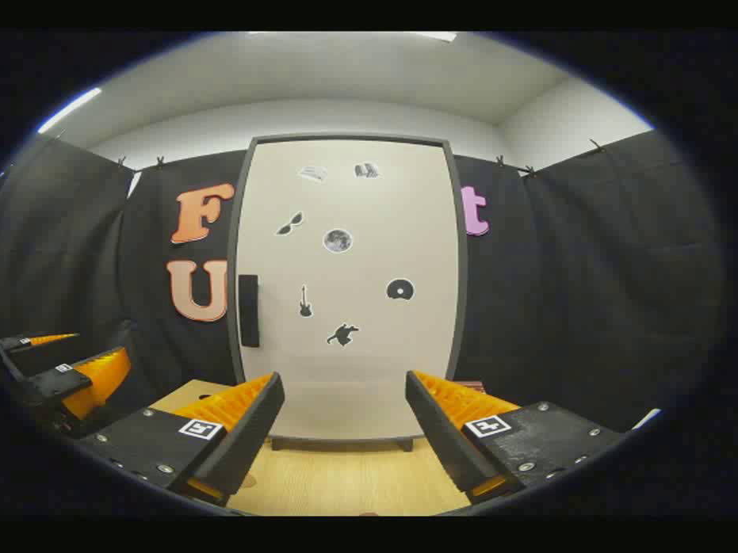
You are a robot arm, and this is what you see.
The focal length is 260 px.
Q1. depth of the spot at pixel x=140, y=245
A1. The depth at the spot at pixel x=140, y=245 is 78.5 centimeters.

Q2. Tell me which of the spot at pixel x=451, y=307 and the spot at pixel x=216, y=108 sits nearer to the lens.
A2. Between the spot at pixel x=216, y=108 and the spot at pixel x=451, y=307, the nearer to the camera turns out to be the spot at pixel x=451, y=307.

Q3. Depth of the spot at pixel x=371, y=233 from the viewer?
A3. From the look of it, the spot at pixel x=371, y=233 is 40.2 centimeters from the camera.

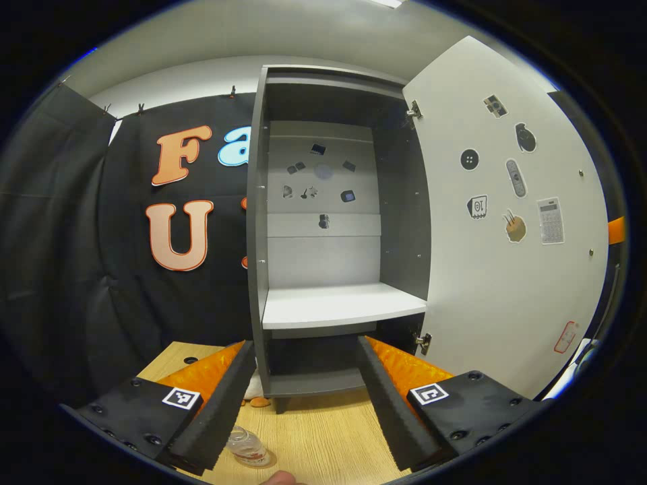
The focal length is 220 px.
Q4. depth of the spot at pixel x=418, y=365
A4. The depth at the spot at pixel x=418, y=365 is 10.0 centimeters.

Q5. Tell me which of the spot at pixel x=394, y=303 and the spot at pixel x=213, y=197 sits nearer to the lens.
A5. Between the spot at pixel x=213, y=197 and the spot at pixel x=394, y=303, the nearer to the camera turns out to be the spot at pixel x=394, y=303.

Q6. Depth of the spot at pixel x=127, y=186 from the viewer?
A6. From the look of it, the spot at pixel x=127, y=186 is 62.9 centimeters from the camera.

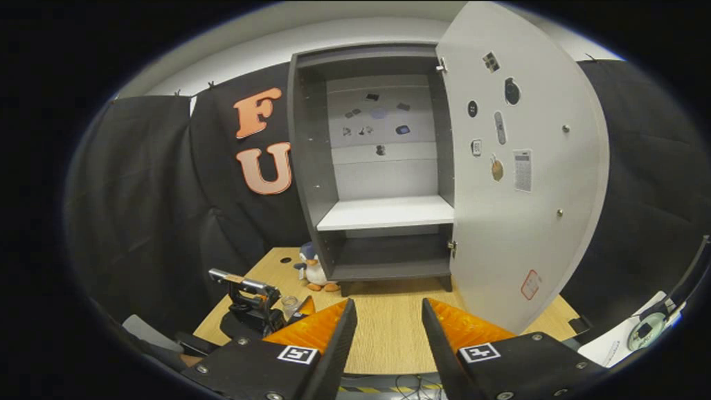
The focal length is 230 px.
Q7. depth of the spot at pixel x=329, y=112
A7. The depth at the spot at pixel x=329, y=112 is 79.8 centimeters.

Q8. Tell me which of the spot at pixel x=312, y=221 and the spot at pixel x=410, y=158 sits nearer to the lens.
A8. Between the spot at pixel x=410, y=158 and the spot at pixel x=312, y=221, the nearer to the camera turns out to be the spot at pixel x=312, y=221.

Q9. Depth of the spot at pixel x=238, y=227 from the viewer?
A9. From the look of it, the spot at pixel x=238, y=227 is 114.6 centimeters from the camera.

